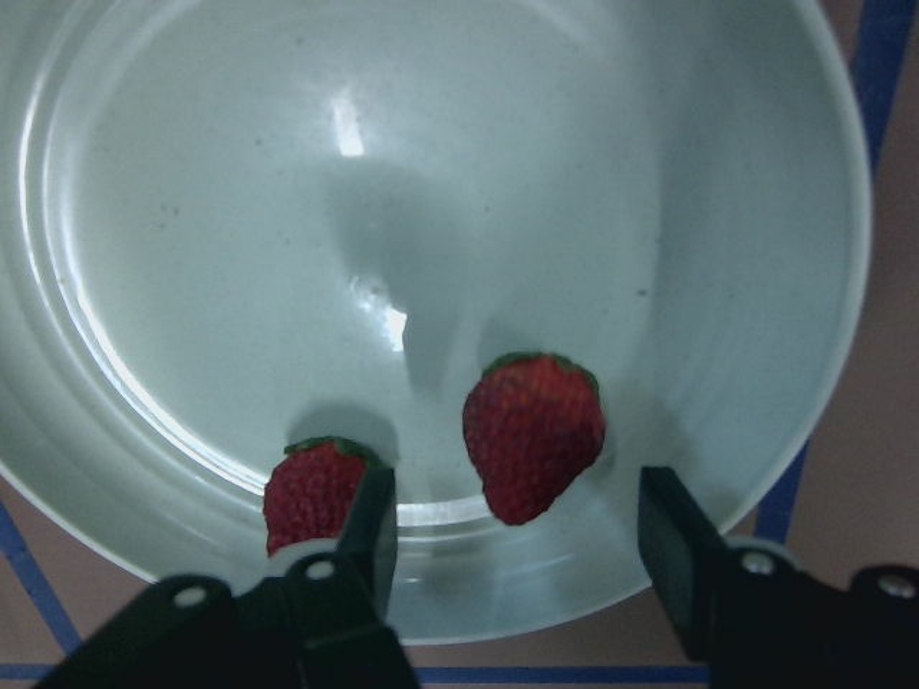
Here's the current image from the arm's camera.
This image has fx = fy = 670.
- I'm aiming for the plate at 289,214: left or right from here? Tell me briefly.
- Going by the photo, left.
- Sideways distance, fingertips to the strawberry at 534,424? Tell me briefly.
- Roughly 0.3 cm to the right.
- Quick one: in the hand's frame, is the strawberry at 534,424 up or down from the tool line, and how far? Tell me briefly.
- Just 1.9 cm up.
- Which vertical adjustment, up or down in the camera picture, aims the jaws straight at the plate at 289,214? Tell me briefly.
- That's a move up.
